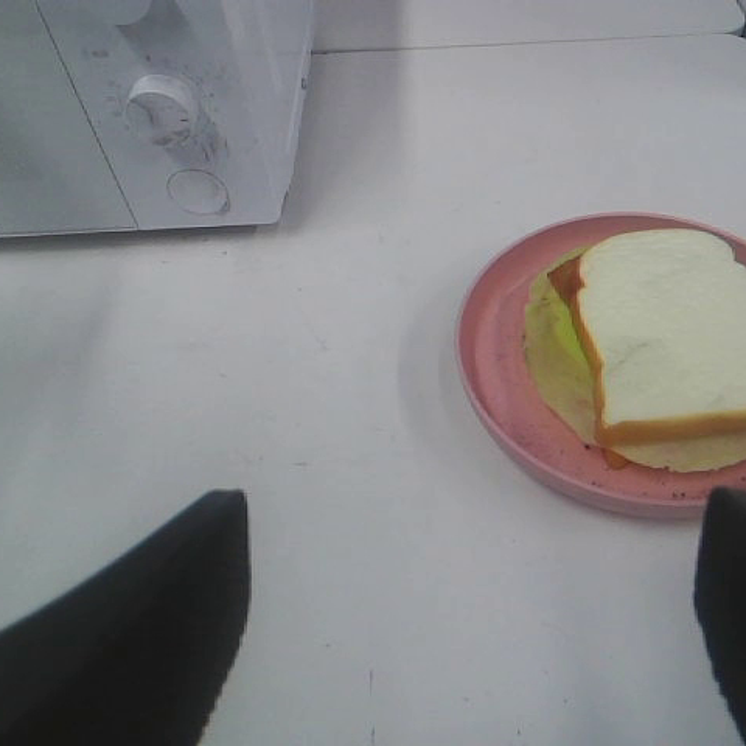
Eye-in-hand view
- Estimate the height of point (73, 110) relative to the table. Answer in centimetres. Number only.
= 10.9
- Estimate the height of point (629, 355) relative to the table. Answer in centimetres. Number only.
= 5.1
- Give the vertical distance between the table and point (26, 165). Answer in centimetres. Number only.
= 7.3
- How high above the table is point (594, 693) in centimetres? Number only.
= 0.0
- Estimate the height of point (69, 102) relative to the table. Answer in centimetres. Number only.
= 11.3
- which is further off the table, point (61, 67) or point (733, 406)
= point (61, 67)
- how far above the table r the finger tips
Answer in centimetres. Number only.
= 25.0
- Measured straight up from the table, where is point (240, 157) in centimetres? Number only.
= 7.2
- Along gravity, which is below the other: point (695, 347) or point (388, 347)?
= point (388, 347)
